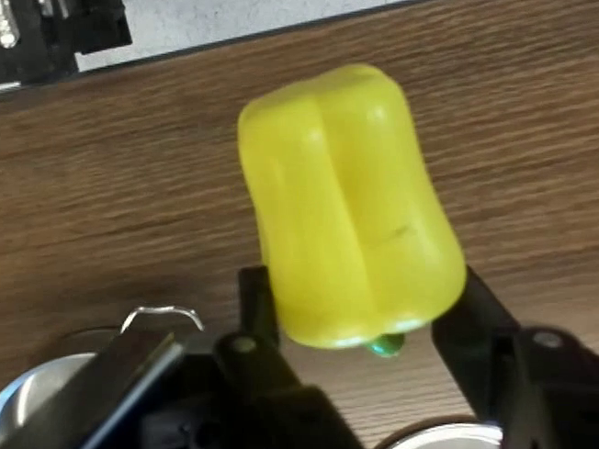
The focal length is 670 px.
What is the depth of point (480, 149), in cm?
25.9
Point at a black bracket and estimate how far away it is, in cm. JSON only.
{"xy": [25, 44], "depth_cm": 21.6}
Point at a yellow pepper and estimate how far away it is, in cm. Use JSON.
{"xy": [344, 192], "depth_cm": 14.8}
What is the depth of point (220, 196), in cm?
26.5
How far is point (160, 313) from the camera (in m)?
0.283
